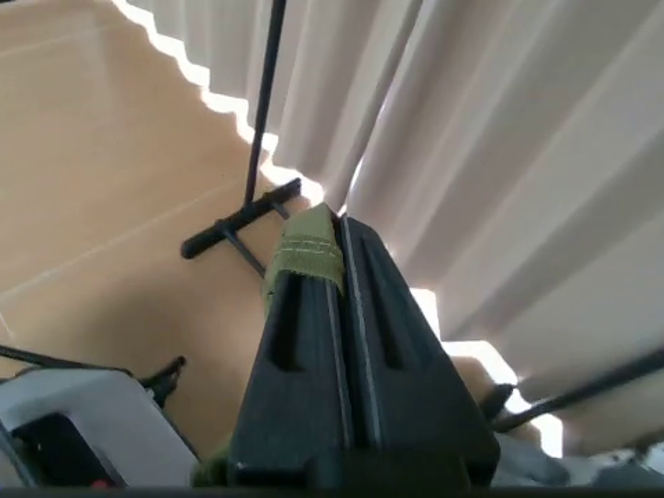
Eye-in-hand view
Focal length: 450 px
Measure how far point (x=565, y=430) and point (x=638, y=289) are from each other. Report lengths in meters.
Roughly 0.44 m.
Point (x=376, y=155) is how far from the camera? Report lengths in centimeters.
Roughly 97 cm.
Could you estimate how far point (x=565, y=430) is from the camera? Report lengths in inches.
Roughly 40 in.
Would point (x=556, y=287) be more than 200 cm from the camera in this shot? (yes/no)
No.
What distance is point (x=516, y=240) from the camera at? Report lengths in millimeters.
Roughly 847 mm.
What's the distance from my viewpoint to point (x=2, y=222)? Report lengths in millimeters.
Roughly 1084 mm.
